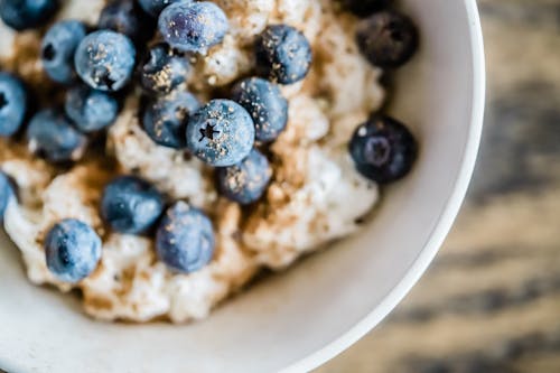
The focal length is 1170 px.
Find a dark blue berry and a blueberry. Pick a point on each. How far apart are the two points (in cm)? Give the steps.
Dark blue berry: pixel (383, 149), depth ≈ 24.5 cm
Blueberry: pixel (185, 239), depth ≈ 24.3 cm
Gap across the image ≈ 4.5 cm
Depth gap = 24.5 - 24.3 = 0.2 cm
Total distance = √(gap across the image² + depth gap²) = √(4.5² + 0.2²) = 4.5 cm
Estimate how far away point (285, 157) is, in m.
0.251
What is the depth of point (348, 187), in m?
0.254
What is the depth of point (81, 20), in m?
0.255
